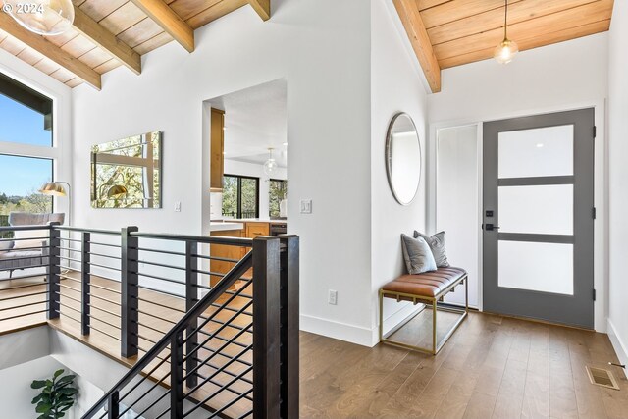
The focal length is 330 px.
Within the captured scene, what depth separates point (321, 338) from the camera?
2814 millimetres

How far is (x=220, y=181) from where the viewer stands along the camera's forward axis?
163 inches

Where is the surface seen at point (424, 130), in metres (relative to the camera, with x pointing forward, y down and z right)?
(3.95, -0.93, 1.31)

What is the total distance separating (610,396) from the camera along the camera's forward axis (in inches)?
77.4

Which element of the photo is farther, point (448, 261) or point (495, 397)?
point (448, 261)

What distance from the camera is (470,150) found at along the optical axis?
3.79 metres

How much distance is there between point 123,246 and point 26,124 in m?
4.48

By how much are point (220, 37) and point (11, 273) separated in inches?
164

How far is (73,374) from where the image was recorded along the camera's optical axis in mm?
4121

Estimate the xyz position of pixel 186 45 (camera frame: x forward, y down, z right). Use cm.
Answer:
(377, -185, -144)

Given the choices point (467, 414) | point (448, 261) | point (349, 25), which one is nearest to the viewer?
point (467, 414)

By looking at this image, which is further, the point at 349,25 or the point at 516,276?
the point at 516,276

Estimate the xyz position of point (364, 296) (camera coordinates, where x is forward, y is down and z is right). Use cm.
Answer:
(269, 70, 41)

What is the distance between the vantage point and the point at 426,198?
399 centimetres

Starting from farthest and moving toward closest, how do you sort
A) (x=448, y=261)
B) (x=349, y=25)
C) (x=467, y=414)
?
(x=448, y=261)
(x=349, y=25)
(x=467, y=414)

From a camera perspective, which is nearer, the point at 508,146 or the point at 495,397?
the point at 495,397

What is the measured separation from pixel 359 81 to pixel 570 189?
2.27 metres

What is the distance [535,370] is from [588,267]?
1.41m

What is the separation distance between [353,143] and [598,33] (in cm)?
249

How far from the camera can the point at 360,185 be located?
8.93 feet

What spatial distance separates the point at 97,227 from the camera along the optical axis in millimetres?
5051

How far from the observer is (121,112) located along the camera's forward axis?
4699 mm

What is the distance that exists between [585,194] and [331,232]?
7.86 ft
